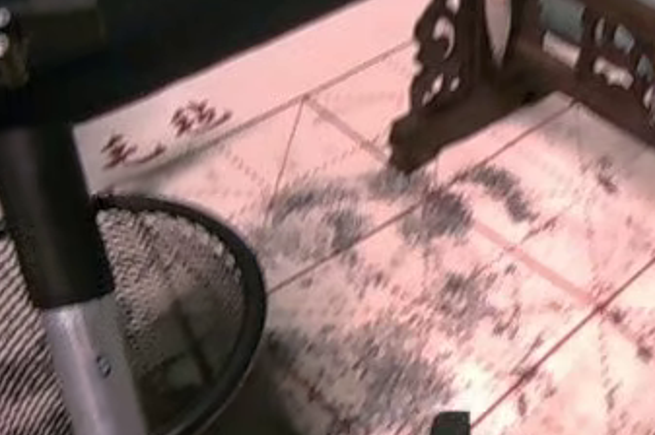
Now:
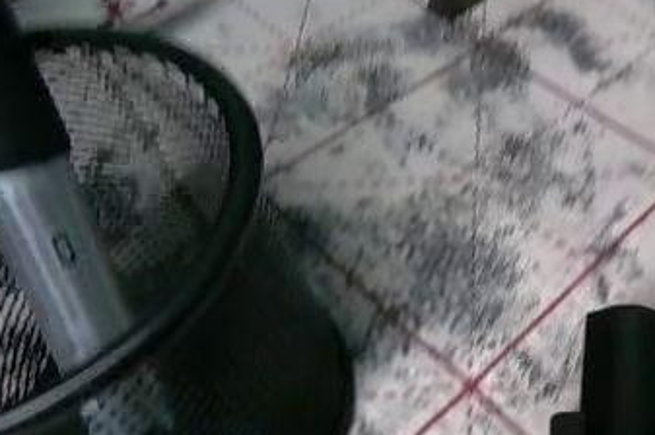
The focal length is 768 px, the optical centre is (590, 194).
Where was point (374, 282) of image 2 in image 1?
[332, 396]
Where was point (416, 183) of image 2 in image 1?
[372, 313]
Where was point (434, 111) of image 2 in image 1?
[390, 252]
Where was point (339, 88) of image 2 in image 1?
[310, 229]
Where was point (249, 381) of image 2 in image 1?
out of view
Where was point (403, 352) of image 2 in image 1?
out of view
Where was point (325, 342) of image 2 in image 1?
out of view
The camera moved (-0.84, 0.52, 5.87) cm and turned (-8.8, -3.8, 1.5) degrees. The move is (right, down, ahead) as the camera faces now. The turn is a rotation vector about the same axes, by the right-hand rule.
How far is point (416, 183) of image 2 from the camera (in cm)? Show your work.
Same point in image 1: (372, 313)
Lens distortion: small
Corrected for the turn = (372, 313) rotated by (8.8, 3.8, -1.5) degrees = (430, 198)
Disparity in y = 198 - 183 = 15 px
Pixels from centre = 198 - 194 = 4 px
Depth = (focal length * move down - pixels from centre * move ahead) / disparity = (768 * 0.52 - 4 * 5.87) / 15 = (399.36 - 23.48) / 15 = 375.88 / 15 = 25.1 cm
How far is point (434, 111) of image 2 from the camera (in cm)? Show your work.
Same point in image 1: (390, 252)
Lens distortion: small
Corrected for the turn = (390, 252) rotated by (8.8, 3.8, -1.5) degrees = (444, 138)
Disparity in y = 138 - 111 = 27 px
Pixels from centre = 138 - 194 = -56 px
Depth = (focal length * move down - pixels from centre * move ahead) / disparity = (768 * 0.52 - (-56) * 5.87) / 27 = (399.36 - (-328.72)) / 27 = 728.08 / 27 = 27.0 cm
